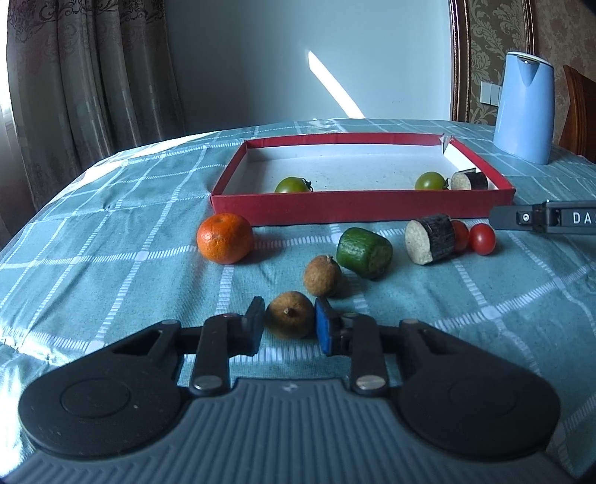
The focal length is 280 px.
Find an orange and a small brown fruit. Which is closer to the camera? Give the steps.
Orange: pixel (224, 237), depth ~ 19.9 cm
Small brown fruit: pixel (290, 313), depth ~ 13.7 cm
Compare the depths: 13.7 < 19.9
Answer: small brown fruit
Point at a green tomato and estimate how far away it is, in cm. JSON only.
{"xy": [431, 180], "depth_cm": 25.0}
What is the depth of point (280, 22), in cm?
89.6
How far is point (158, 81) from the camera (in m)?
1.027
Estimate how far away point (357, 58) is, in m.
0.927
